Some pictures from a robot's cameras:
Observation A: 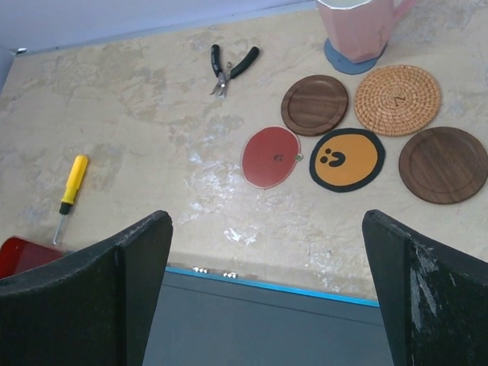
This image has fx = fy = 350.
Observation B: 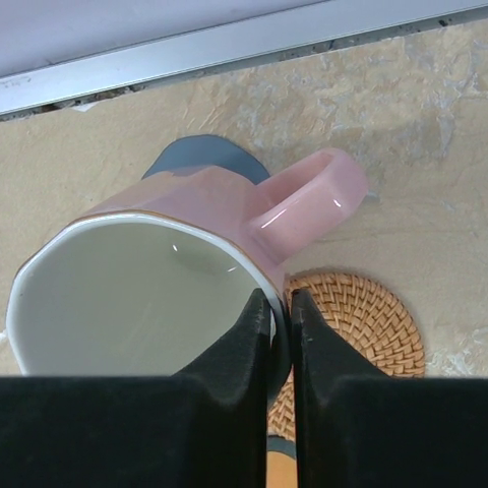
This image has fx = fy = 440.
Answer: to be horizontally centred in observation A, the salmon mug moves left.
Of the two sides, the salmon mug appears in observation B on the left.
